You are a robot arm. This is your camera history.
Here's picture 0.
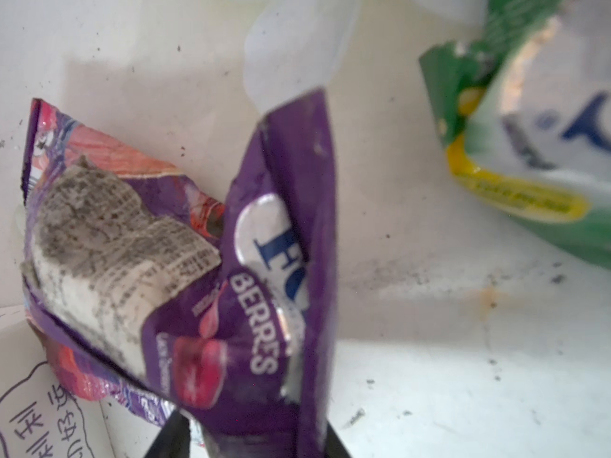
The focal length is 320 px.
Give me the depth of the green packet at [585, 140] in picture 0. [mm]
about 56 mm
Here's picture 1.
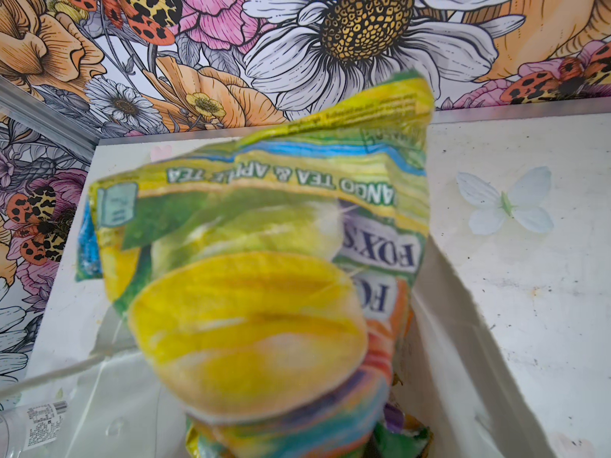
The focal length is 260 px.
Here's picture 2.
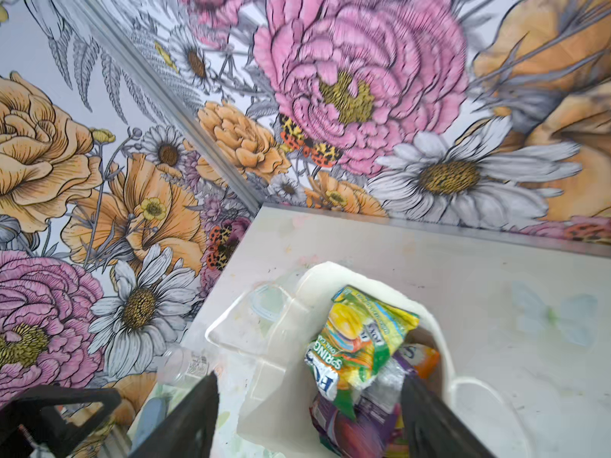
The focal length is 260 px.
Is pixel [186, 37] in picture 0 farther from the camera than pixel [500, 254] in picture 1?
no
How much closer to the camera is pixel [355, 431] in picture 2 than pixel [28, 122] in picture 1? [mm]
229 mm
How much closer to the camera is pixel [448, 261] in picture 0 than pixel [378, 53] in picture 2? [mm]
266 mm
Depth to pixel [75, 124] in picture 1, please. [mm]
about 565 mm
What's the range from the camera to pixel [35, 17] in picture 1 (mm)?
about 348 mm
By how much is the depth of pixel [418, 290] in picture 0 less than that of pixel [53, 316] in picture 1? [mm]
374 mm
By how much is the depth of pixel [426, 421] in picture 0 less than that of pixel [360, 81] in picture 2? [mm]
302 mm
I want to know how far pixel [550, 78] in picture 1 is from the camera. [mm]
about 331 mm
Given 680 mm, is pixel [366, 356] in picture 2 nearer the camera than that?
yes
